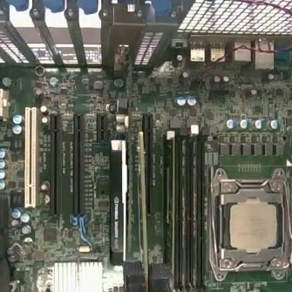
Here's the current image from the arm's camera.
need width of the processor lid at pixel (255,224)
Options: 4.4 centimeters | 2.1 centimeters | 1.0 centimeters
4.4 centimeters
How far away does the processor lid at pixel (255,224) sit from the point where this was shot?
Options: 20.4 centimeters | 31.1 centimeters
31.1 centimeters
